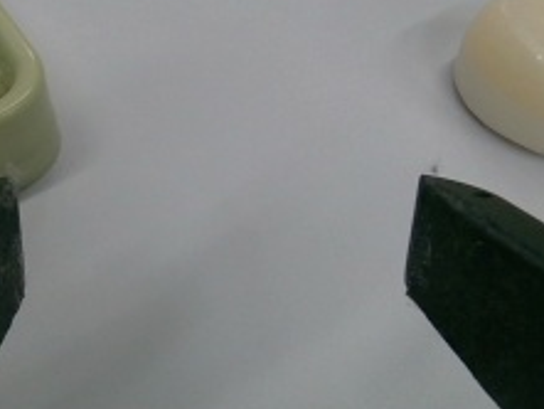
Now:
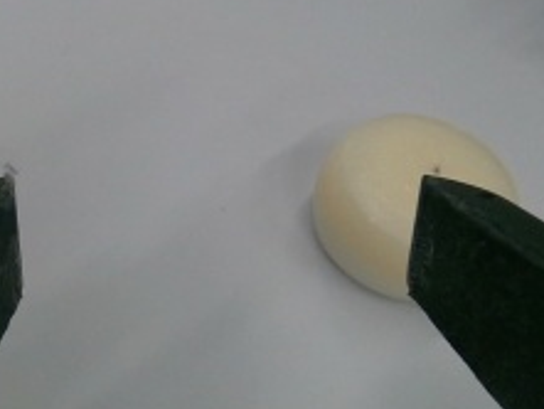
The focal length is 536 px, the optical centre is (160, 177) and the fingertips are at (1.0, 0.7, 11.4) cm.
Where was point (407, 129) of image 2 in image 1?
out of view
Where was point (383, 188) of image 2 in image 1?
out of view
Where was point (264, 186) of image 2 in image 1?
[402, 52]
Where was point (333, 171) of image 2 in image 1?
[484, 25]
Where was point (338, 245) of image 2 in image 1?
[488, 101]
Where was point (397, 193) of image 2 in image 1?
out of view
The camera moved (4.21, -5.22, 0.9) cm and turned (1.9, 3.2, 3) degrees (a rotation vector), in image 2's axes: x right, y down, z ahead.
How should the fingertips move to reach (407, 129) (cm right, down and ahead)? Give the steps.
Match in image 1: out of view, so can't triangulate
Depth by eye ≈ 19.2 cm
Right of the camera = (x − centre x) × depth ÷ focal length = (407 − 160) × 19.2 ÷ 536 = 8.8 cm
Down from the camera = (y − centre y) × depth ÷ focal length = (129 − 177) × 19.2 ÷ 536 = -1.7 cm
Offset = (right, down, depth) − fingertips = (8.8, -1.7, 19.2) − (1.0, 0.7, 11.4) = (7.8, -2.4, 7.8) cm
Between the fingers? no
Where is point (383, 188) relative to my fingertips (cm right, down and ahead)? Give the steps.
Match in image 1: out of view, so can't triangulate
Depth by eye ≈ 17.8 cm
Right of the camera = (x − centre x) × depth ÷ focal length = (383 − 160) × 17.8 ÷ 536 = 7.4 cm
Down from the camera = (y − centre y) × depth ÷ focal length = (188 − 177) × 17.8 ÷ 536 = 0.4 cm
Offset = (right, down, depth) − fingertips = (7.4, 0.4, 17.8) − (1.0, 0.7, 11.4) = (6.4, -0.3, 6.4) cm
Between the fingers? no
